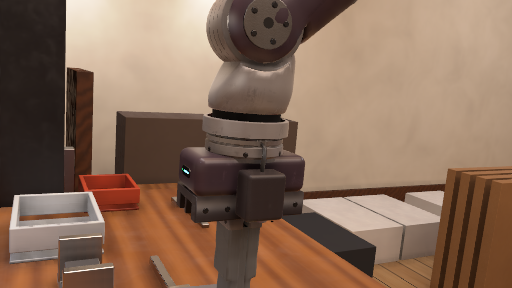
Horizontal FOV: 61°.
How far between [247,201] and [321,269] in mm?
372

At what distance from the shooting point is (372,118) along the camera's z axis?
3680mm

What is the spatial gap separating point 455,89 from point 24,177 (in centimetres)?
401.0

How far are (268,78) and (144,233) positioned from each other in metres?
0.493

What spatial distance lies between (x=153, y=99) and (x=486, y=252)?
6.762 feet

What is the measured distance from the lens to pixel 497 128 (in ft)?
14.530

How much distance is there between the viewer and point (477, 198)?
6.680 feet

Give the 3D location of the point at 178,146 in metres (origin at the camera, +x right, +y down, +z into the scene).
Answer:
(-0.366, 0.012, 2.075)

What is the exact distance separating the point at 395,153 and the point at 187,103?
6.424 ft

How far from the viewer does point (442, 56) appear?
3.912m

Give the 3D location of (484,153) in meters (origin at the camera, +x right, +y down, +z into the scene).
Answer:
(2.295, 0.095, 4.408)

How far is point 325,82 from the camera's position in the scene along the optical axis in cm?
340.7

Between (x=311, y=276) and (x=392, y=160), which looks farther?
(x=392, y=160)

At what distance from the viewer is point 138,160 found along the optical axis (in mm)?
2002

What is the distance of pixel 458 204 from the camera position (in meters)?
2.127

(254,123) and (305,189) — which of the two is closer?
(254,123)

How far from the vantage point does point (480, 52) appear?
162.25 inches

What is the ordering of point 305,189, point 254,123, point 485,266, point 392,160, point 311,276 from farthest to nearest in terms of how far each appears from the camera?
point 392,160 → point 305,189 → point 485,266 → point 311,276 → point 254,123

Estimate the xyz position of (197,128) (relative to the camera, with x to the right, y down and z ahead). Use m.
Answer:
(-0.280, -0.074, 2.101)

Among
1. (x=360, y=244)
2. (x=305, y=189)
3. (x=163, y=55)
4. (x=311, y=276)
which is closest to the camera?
(x=311, y=276)

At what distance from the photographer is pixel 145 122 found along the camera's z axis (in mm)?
1986

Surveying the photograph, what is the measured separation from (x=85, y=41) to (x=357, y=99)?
209.4cm

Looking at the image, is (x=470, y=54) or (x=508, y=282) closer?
(x=508, y=282)
